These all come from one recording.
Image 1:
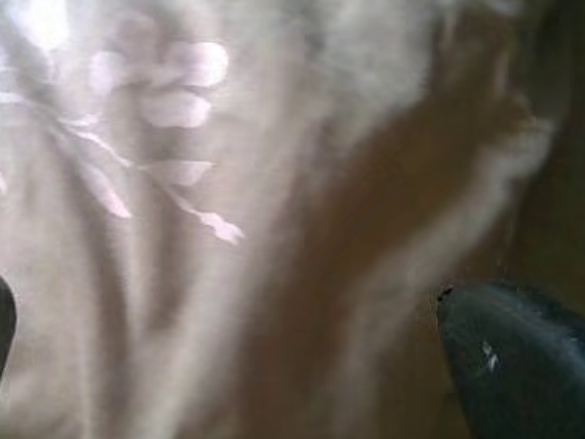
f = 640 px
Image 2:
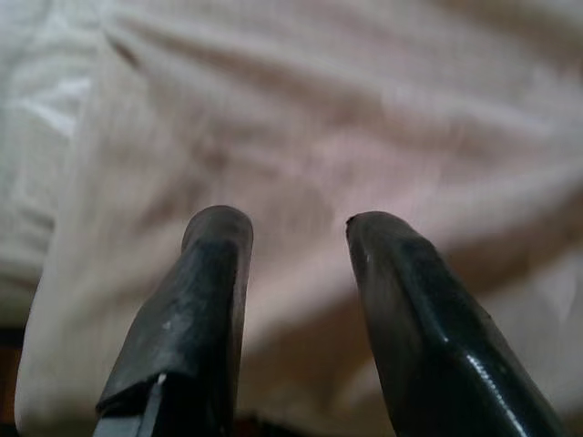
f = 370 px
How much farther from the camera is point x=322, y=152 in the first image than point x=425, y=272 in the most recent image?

10 centimeters

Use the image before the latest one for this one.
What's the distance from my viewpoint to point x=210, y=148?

about 16 centimeters

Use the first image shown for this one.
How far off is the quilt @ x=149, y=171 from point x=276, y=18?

about 5 centimeters

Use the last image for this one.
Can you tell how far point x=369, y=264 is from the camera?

about 8 centimeters

